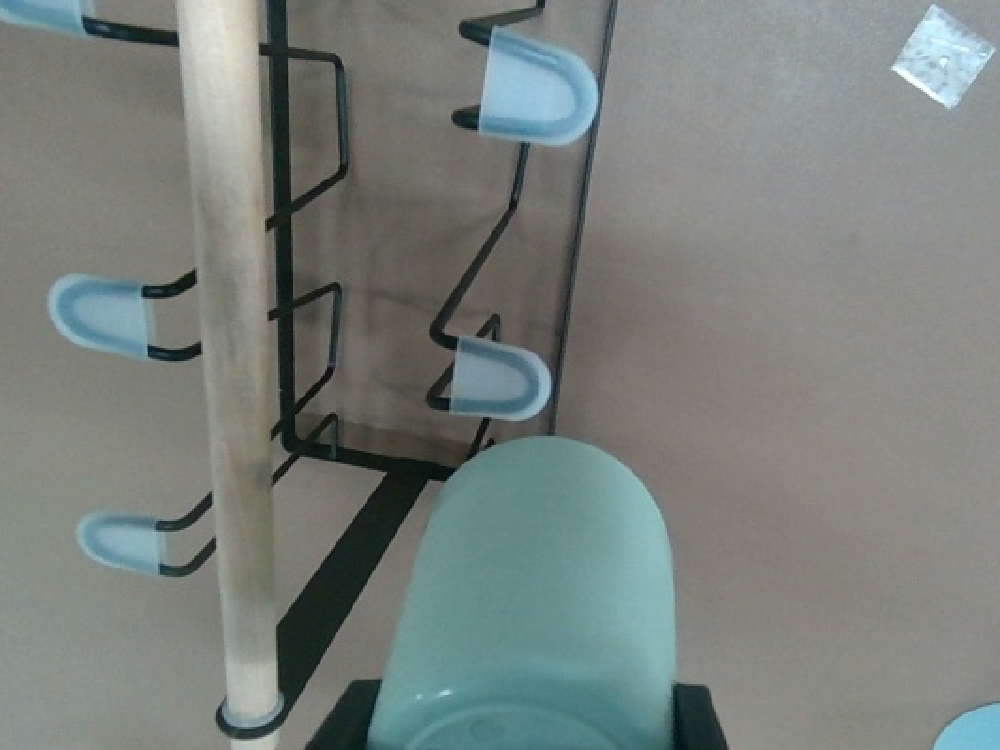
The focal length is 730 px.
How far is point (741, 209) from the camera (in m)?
0.300
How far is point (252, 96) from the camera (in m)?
0.136
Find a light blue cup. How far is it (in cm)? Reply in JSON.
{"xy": [521, 734], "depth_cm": 12.0}
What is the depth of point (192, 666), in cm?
44.2
